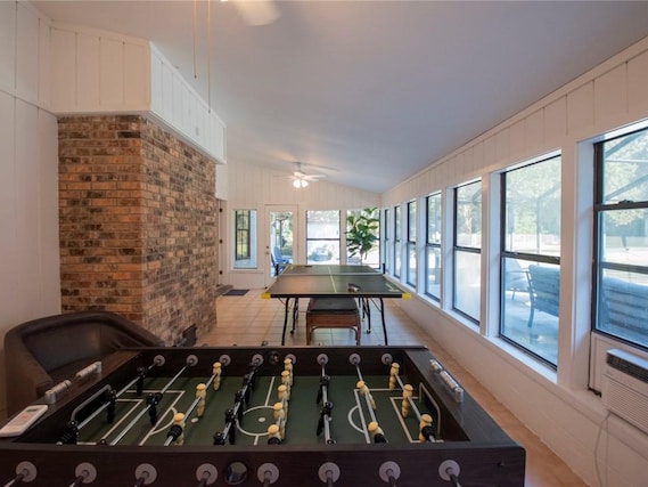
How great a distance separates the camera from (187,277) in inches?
145

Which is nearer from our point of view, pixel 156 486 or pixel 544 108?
pixel 156 486

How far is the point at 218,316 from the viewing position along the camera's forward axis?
541 centimetres

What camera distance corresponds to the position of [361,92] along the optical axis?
8.92 ft

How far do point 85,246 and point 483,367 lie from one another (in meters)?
3.71

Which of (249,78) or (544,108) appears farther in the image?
(249,78)

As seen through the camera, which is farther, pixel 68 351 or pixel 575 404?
pixel 68 351

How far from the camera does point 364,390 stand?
1332 millimetres

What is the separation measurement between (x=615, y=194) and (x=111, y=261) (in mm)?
3612

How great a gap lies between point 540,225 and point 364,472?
2.38 meters

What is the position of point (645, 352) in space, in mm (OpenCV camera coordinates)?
(1635, 556, 1679)

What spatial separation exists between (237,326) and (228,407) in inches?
146

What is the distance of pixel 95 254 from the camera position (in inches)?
108

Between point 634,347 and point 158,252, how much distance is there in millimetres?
3478

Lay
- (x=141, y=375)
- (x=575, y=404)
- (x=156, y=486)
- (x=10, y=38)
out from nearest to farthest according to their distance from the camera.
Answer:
(x=156, y=486), (x=141, y=375), (x=575, y=404), (x=10, y=38)

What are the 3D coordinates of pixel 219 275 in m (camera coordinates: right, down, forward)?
(-2.66, 0.80, 8.14)

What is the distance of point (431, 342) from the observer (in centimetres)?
423

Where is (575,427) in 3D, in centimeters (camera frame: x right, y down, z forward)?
(147, 107, 192)

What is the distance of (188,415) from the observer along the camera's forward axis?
1.23m

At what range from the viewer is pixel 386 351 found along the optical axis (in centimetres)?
163

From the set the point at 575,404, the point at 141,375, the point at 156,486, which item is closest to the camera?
the point at 156,486

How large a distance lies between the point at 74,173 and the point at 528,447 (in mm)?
4002

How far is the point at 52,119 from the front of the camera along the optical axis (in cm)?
266
